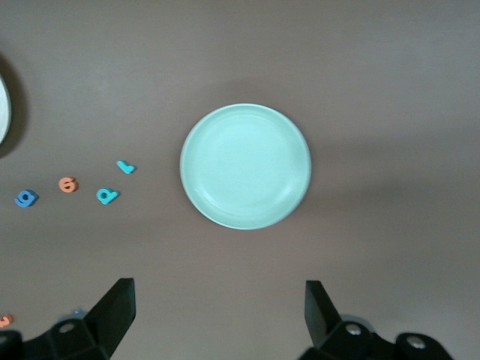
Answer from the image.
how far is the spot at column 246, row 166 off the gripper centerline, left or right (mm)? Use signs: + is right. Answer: 21
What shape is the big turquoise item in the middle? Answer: It is round, like a circle.
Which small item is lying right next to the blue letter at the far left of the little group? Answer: An orange letter-like piece
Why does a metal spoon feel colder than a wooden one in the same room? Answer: Metal conducts heat away from your hand faster than wood does.
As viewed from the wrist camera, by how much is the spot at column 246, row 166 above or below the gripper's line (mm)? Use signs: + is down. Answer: -48
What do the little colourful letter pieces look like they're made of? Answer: Plastic or foam
